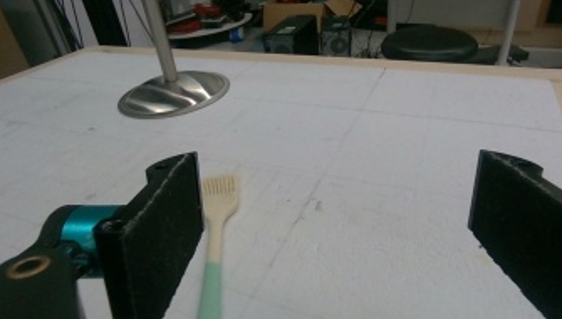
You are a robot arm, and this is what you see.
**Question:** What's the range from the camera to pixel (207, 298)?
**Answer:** In this image, the depth of pixel (207, 298) is roughly 8.8 inches.

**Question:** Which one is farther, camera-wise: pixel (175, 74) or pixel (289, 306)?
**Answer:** Comparing pixel (175, 74) with pixel (289, 306), the object at greater depth is pixel (175, 74).

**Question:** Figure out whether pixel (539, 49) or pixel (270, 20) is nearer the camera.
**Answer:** Of pixel (270, 20) and pixel (539, 49), the one in front from the camera's view is pixel (539, 49).

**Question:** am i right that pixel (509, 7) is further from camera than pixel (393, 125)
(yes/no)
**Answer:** yes

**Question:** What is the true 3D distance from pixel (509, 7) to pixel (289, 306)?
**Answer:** The Euclidean distance from pixel (509, 7) to pixel (289, 306) measures 78.0 inches.

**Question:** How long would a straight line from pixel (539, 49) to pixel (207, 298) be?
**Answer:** Going straight from pixel (539, 49) to pixel (207, 298) covers 104.5 inches.

